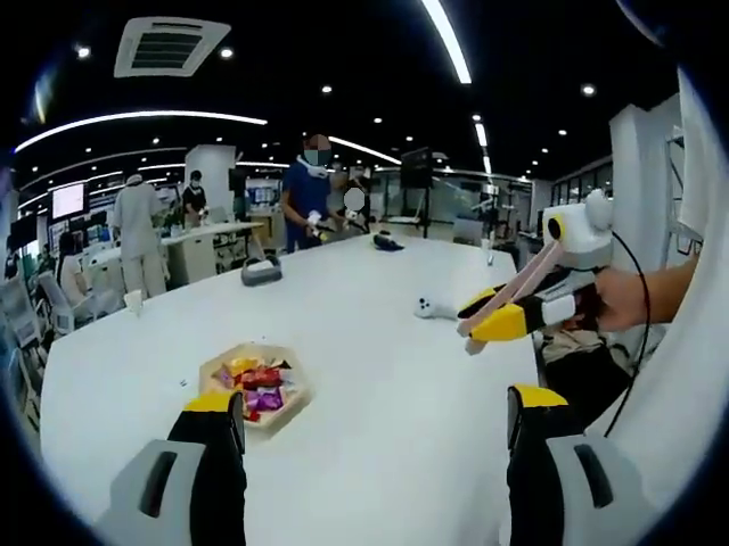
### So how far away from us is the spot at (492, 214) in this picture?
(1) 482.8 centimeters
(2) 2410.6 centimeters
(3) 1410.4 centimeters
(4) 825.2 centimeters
1

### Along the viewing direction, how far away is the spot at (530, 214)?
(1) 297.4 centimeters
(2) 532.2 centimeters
2

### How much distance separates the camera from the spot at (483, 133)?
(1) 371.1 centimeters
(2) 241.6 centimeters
1

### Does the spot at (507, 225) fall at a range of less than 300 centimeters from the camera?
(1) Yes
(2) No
2

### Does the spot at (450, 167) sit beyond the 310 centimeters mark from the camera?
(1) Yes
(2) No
1

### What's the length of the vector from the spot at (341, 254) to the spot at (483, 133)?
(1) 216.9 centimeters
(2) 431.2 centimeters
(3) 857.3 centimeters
2

